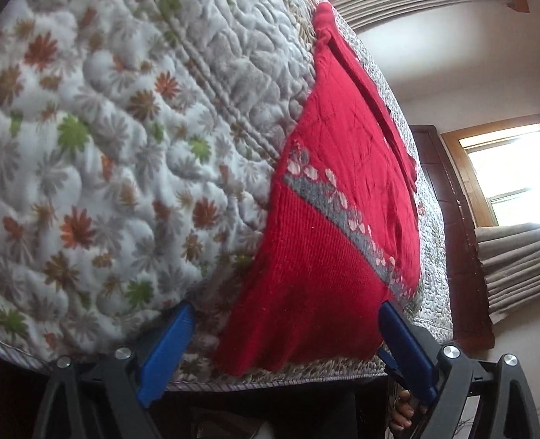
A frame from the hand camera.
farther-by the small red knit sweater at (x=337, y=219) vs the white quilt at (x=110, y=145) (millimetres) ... 105
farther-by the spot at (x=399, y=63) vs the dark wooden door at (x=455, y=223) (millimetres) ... 392
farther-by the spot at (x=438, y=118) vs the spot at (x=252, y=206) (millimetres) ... 1579
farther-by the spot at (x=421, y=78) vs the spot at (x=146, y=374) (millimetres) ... 1645
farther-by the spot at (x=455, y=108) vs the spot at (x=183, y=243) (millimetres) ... 1516
